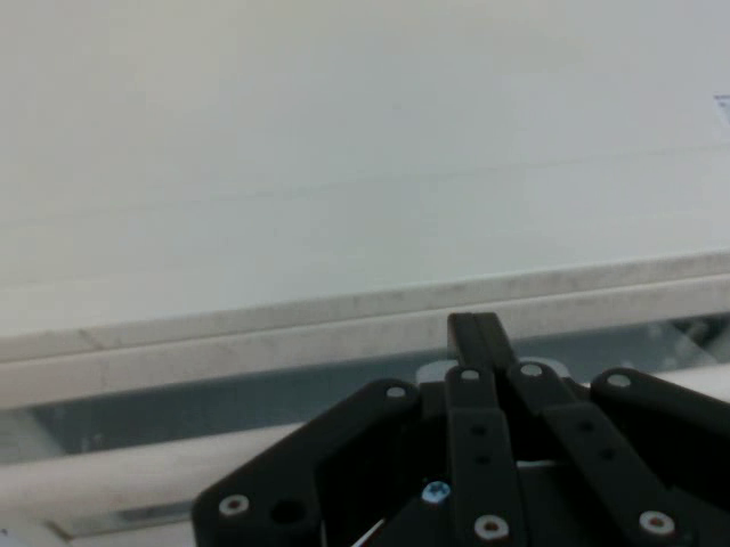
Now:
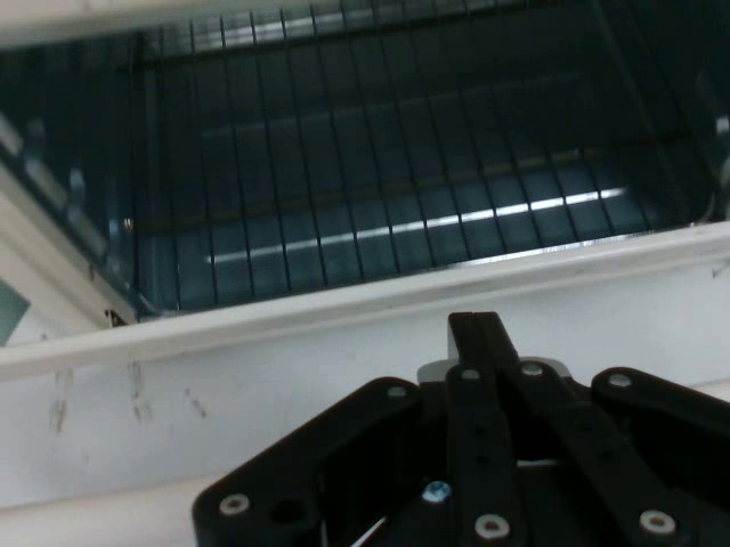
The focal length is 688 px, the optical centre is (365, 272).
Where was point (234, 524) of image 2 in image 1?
on the gripper
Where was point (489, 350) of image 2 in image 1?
on the gripper
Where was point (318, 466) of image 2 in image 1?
on the gripper
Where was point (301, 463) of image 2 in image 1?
on the gripper
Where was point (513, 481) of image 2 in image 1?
on the gripper
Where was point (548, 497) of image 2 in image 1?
on the gripper
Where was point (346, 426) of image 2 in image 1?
on the gripper
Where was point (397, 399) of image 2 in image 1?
on the gripper
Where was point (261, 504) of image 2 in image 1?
on the gripper
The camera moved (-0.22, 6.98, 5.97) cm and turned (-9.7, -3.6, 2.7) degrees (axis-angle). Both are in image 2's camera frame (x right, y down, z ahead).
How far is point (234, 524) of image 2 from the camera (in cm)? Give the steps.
Same point in image 1: it moves with the camera, so can't triangulate
Depth by eye: about 10.2 cm
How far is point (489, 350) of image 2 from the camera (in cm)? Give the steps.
Same point in image 1: it moves with the camera, so can't triangulate
Depth by eye: about 16.4 cm
